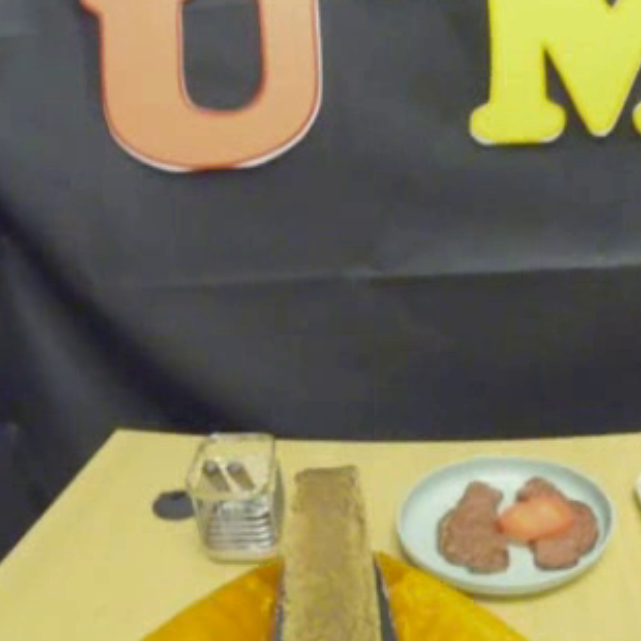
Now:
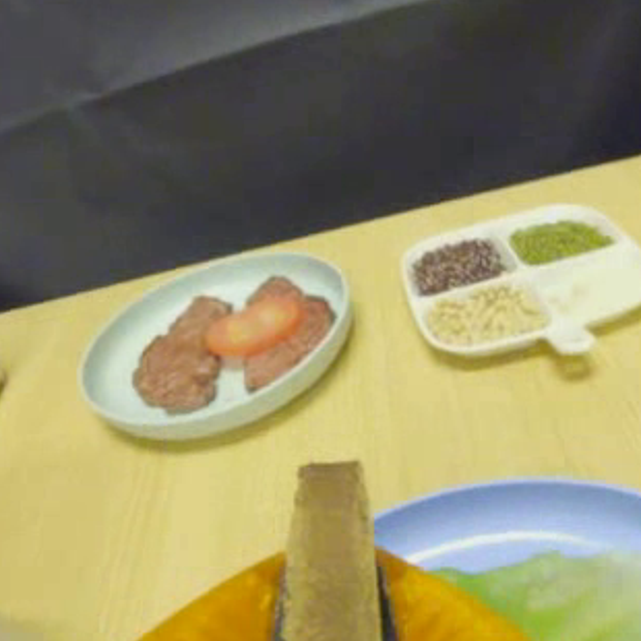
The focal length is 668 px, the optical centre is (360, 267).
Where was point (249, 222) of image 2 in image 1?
[479, 408]
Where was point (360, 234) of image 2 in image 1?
[591, 449]
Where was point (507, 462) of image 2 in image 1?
out of view
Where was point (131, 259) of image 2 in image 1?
[370, 417]
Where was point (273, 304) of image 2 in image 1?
[548, 503]
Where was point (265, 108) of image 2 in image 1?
[522, 319]
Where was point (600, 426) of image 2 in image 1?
out of view
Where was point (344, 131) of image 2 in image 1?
[575, 349]
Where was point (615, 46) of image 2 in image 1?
out of view
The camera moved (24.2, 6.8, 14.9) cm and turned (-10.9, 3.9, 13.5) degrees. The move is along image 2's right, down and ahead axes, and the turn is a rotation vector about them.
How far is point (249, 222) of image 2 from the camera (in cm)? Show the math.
Same point in image 1: (479, 408)
Lens distortion: too large to triangulate
Depth by eye ≈ 73.8 cm
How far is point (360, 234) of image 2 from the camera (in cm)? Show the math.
Same point in image 1: (591, 449)
Lens distortion: too large to triangulate
Depth by eye ≈ 61.6 cm
